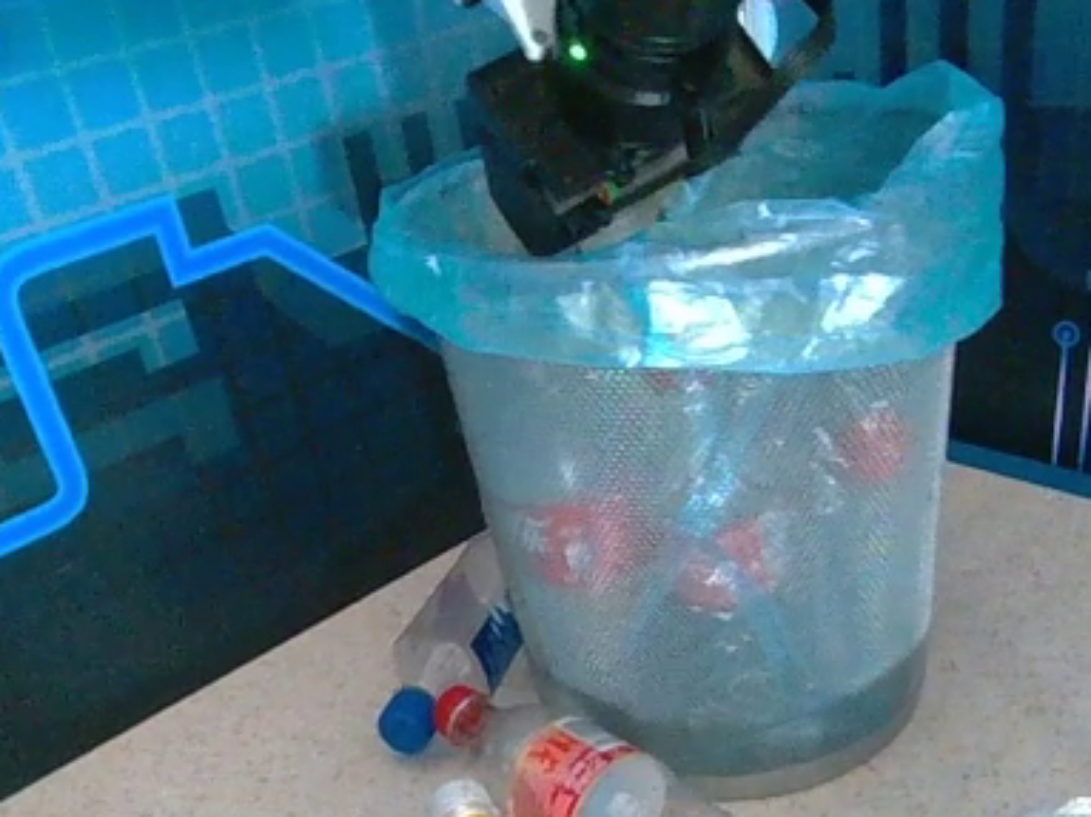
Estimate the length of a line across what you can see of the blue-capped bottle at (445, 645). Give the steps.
Physical span ~ 6.1 cm
Endpoints: (413, 622), (498, 684)
Span in pixels = sqrt((498 - 413)**2 + (684 - 622)**2) = 105 px
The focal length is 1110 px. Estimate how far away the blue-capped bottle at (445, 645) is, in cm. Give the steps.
Depth = focal length * physical span / span in pixels = 1110 * 6.1 / 105 = 64.5 cm
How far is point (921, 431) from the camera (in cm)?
44.8
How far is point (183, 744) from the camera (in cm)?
67.2
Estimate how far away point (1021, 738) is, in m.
0.548
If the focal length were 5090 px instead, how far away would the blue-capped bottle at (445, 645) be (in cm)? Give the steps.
Depth = focal length * physical span / span in pixels = 5090 * 6.1 / 105 = 295.7 cm
